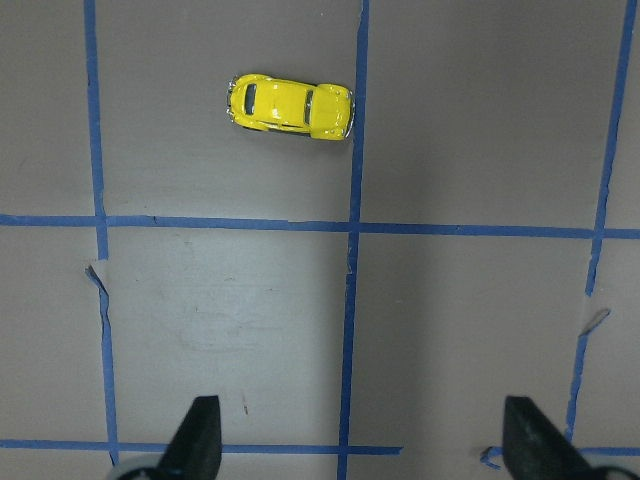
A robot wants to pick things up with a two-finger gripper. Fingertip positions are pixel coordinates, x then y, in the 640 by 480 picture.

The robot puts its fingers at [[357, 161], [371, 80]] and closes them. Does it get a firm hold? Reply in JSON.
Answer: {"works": false, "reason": "misses"}

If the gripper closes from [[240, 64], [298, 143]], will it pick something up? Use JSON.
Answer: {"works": false, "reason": "slips"}

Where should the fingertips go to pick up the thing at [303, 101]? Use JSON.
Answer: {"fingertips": [[286, 143], [294, 71]]}

